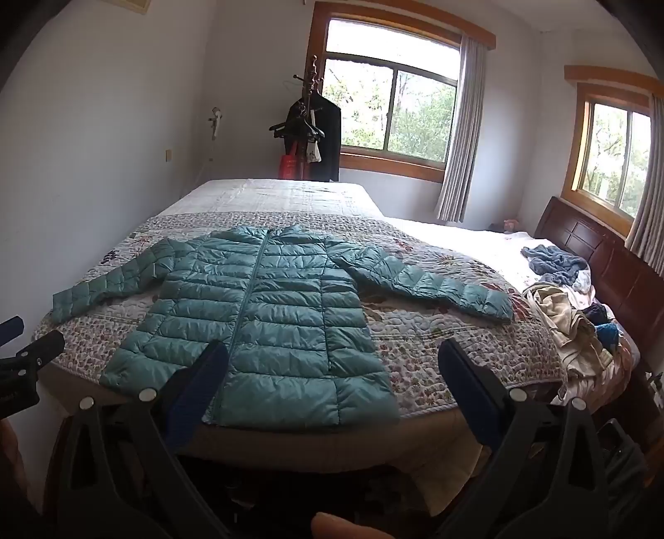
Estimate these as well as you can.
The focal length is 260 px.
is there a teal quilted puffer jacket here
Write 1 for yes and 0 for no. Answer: 1
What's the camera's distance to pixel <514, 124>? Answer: 2.0 meters
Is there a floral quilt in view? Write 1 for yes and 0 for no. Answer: 1
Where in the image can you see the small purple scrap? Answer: I can't answer that: there isn't a small purple scrap in the photo.
